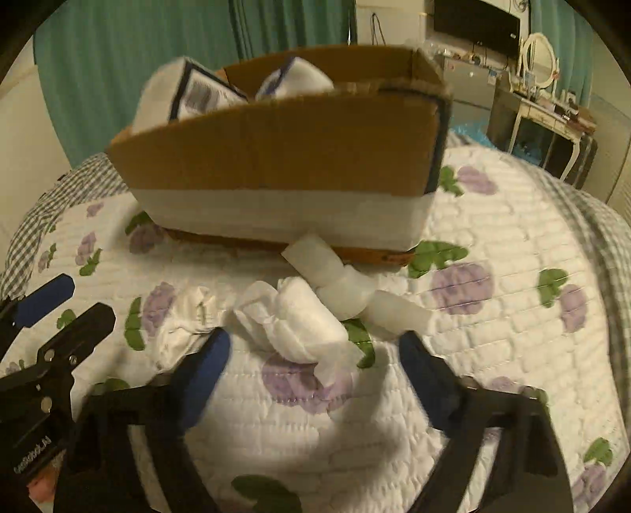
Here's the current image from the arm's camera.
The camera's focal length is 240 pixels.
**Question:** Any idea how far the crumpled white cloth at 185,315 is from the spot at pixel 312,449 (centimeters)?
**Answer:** Straight line: 10.2 centimeters.

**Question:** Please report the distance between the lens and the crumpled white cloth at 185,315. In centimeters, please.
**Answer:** 12.4 centimeters from the camera.

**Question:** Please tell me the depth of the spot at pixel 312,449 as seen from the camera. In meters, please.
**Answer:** About 0.101 meters.

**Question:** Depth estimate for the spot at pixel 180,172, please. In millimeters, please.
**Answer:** 112 millimeters from the camera.

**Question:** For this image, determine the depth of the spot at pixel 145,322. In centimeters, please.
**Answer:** The spot at pixel 145,322 sits about 15.0 centimeters away.

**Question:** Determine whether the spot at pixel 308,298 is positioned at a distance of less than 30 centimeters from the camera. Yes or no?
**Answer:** yes

